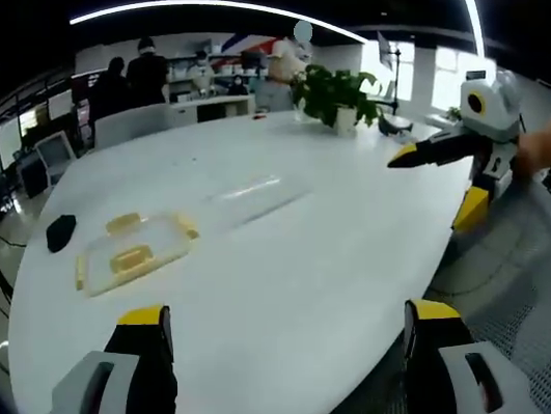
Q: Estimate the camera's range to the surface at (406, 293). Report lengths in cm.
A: roughly 20.4cm
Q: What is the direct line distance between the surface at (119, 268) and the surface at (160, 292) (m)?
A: roughly 0.060m
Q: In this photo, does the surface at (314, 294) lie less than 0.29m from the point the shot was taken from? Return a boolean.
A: true
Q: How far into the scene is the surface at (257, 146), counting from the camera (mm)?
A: roughly 658mm
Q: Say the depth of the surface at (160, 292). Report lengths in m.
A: roughly 0.212m
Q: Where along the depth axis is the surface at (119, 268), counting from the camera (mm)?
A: roughly 208mm
